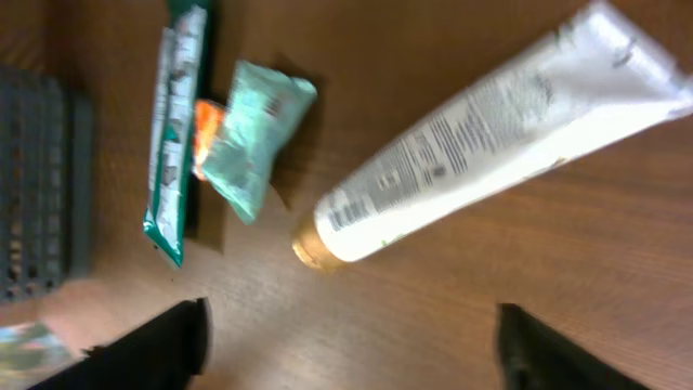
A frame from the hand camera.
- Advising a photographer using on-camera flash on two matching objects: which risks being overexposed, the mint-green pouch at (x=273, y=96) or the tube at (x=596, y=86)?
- The tube.
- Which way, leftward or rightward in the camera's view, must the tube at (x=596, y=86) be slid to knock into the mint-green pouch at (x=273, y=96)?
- Leftward.
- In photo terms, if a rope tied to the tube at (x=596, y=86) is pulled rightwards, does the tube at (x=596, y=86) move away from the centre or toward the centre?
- Away from the centre.
